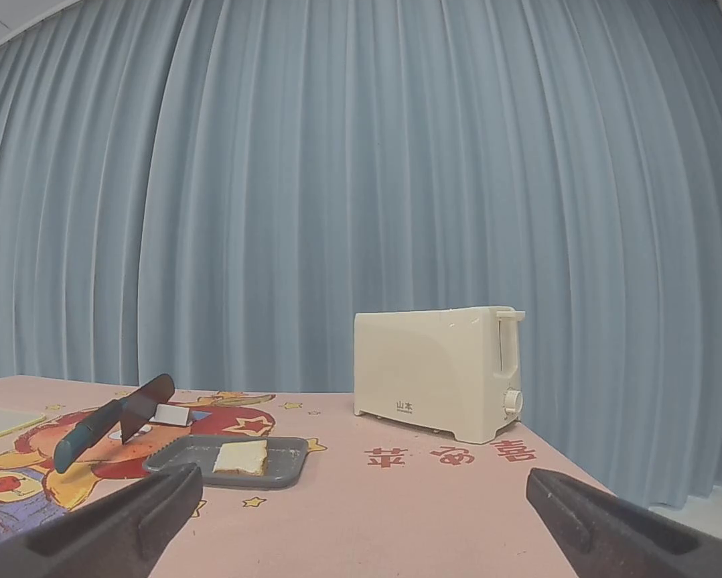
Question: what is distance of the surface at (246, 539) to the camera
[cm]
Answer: 20.5 cm

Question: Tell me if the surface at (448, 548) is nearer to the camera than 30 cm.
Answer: yes

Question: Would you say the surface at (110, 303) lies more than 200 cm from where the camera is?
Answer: no

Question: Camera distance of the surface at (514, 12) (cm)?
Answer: 127.2 cm

